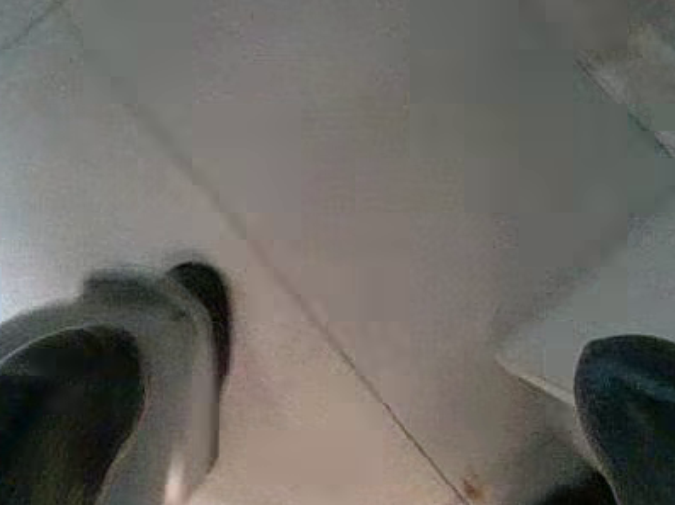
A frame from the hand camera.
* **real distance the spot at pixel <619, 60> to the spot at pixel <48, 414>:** 0.662 m.
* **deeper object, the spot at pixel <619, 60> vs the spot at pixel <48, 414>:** The spot at pixel <619, 60>.
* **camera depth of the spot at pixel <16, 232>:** 0.615 m.
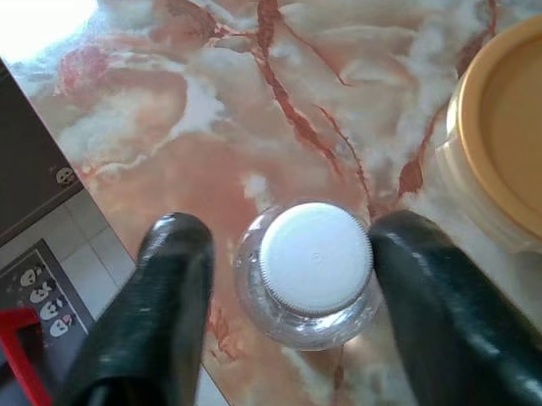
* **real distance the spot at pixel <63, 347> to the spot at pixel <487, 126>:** 1.050 m.
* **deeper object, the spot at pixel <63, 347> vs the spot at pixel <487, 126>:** The spot at pixel <63, 347>.
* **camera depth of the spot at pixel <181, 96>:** 0.270 m.
